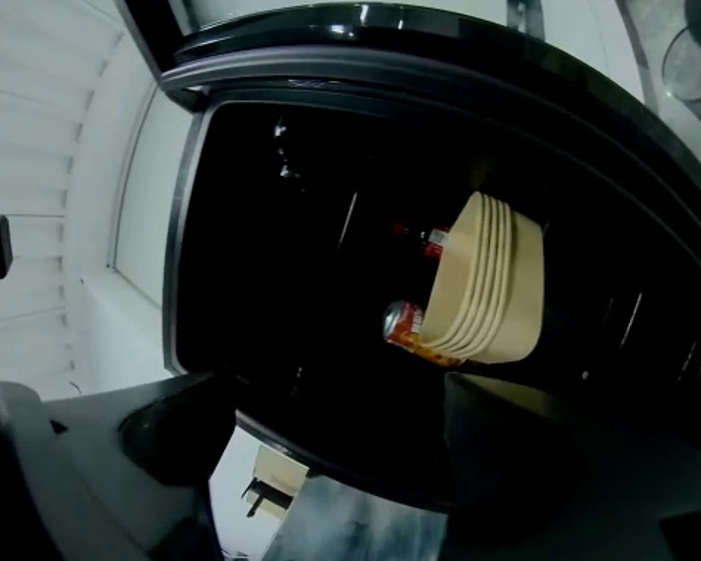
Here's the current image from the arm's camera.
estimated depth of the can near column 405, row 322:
285 millimetres
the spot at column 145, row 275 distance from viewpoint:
1046 millimetres
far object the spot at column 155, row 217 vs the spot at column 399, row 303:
the spot at column 155, row 217
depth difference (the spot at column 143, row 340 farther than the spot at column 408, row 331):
538 millimetres
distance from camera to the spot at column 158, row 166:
924 millimetres
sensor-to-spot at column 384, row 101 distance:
137 millimetres
